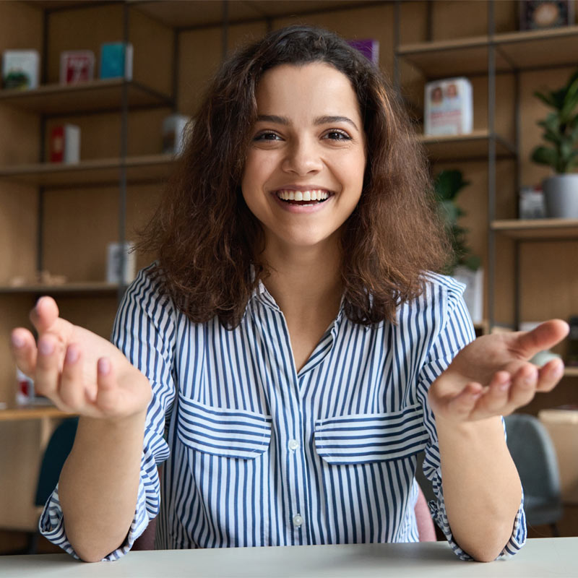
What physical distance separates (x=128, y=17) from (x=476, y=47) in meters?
1.73

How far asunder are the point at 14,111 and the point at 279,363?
3219 mm

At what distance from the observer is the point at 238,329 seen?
1.17 m

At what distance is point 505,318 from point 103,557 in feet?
8.49

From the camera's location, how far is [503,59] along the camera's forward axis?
3.14 m

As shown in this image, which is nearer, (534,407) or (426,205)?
(426,205)

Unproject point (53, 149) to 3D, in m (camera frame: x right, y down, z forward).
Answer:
(-1.13, -0.67, 3.79)

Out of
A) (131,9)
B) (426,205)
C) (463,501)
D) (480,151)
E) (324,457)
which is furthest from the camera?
(131,9)

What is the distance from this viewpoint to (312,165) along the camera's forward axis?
108 centimetres

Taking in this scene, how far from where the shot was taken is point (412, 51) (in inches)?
121

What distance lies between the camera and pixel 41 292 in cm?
378

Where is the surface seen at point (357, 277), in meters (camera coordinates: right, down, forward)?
(0.10, -0.02, 1.15)

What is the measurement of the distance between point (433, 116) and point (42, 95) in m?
1.82

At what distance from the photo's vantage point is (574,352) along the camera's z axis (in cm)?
301

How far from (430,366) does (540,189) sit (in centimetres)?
216

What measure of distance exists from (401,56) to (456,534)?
254cm

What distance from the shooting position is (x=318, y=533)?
1094 millimetres

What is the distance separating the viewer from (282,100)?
110 centimetres

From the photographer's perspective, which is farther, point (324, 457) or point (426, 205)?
point (426, 205)

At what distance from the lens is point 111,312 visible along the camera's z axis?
3.76 metres

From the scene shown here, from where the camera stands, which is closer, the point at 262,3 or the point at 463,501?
the point at 463,501

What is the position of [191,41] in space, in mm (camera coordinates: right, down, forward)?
(-458, -1166, 3742)

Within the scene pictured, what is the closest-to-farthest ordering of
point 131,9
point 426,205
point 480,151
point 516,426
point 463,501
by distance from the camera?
point 463,501 → point 426,205 → point 516,426 → point 480,151 → point 131,9
